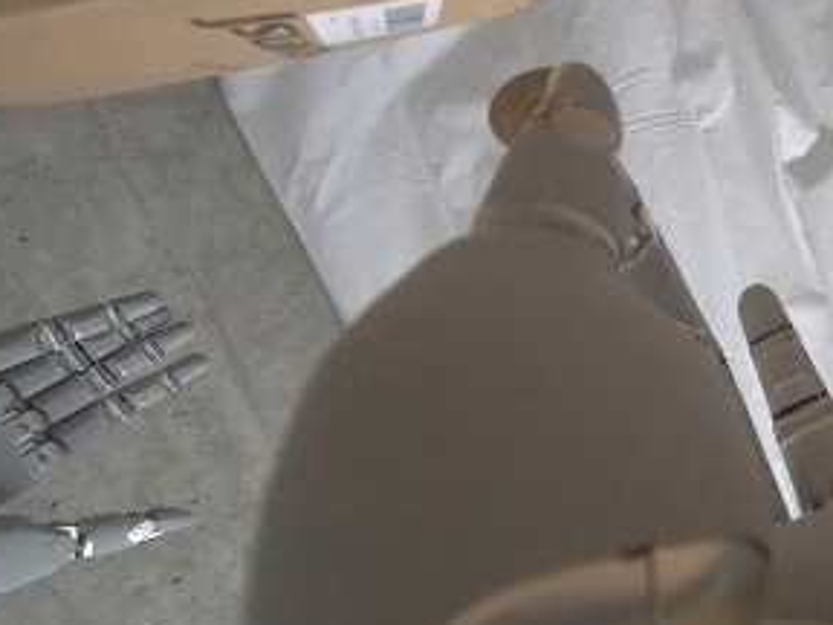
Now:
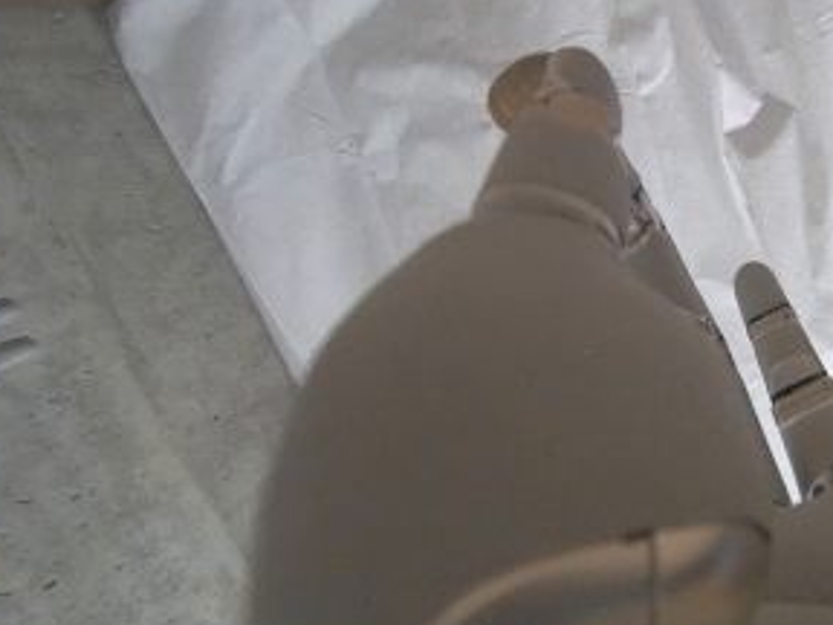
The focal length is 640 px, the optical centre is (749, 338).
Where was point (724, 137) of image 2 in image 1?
[782, 168]
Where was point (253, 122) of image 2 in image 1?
[341, 156]
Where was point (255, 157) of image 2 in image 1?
[343, 187]
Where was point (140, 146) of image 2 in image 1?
[241, 179]
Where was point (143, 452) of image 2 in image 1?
[249, 459]
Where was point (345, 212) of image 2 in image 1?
[424, 237]
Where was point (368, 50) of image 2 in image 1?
[446, 88]
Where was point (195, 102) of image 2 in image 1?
[289, 138]
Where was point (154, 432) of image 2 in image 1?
[259, 441]
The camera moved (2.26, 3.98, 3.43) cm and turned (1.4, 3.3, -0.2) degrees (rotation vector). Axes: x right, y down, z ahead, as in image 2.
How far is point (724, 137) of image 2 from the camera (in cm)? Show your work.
Match in image 1: (782, 168)
Lens distortion: small, but non-square pixels can throw off triangulation
Estimated depth ~ 68.5 cm
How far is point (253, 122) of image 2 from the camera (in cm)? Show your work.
Match in image 1: (341, 156)
Lens distortion: small, but non-square pixels can throw off triangulation
Estimated depth ~ 80.5 cm
